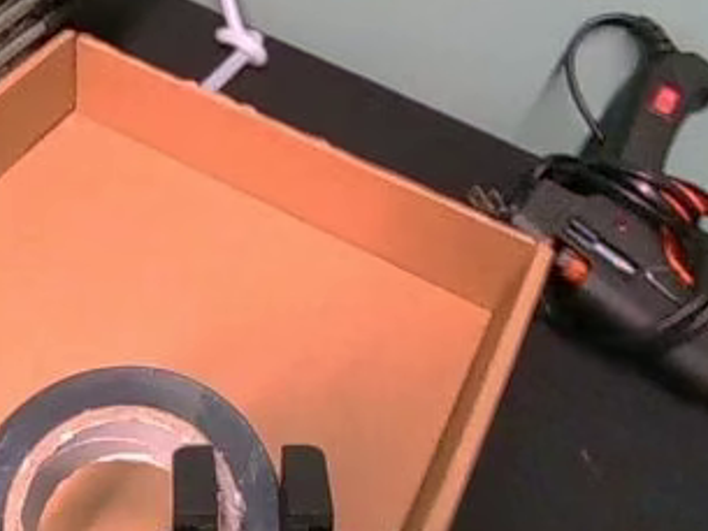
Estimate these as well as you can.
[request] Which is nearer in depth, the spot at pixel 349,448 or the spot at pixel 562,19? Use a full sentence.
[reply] In the comparison between the spot at pixel 349,448 and the spot at pixel 562,19, the closer to the camera is the spot at pixel 349,448.
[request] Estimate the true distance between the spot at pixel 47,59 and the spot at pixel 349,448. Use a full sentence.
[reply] The straight-line distance between the spot at pixel 47,59 and the spot at pixel 349,448 is 18.2 centimeters.
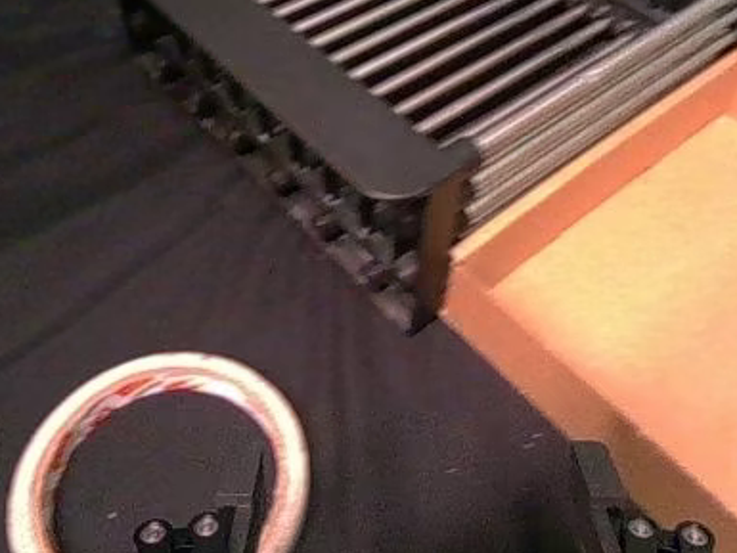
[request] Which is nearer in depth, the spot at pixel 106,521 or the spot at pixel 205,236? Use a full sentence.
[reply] In the comparison between the spot at pixel 106,521 and the spot at pixel 205,236, the closer to the camera is the spot at pixel 106,521.
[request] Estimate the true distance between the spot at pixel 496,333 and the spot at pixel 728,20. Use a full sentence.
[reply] The straight-line distance between the spot at pixel 496,333 and the spot at pixel 728,20 is 17.9 centimeters.
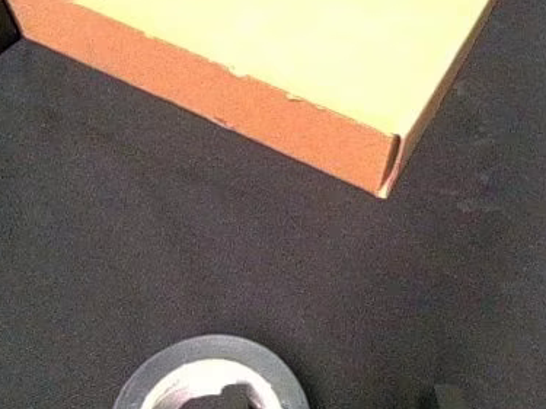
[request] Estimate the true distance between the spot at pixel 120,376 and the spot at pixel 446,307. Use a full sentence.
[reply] The straight-line distance between the spot at pixel 120,376 and the spot at pixel 446,307 is 12.0 centimeters.
